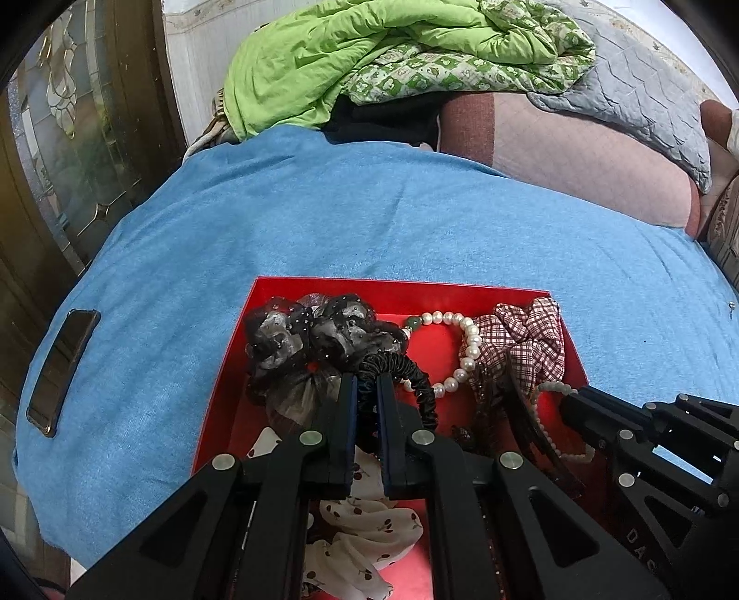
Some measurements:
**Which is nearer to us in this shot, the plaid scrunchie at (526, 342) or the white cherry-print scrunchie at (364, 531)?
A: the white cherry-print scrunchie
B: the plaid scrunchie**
A

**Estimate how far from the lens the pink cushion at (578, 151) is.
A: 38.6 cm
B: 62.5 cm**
A

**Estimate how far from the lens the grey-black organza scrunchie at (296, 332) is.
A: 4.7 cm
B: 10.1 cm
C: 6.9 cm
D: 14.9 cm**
D

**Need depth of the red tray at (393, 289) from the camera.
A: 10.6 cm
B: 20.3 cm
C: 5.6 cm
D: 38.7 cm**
B

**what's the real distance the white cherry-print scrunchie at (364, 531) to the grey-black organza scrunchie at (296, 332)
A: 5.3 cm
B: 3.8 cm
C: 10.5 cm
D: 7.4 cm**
C

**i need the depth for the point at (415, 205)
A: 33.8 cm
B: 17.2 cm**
A

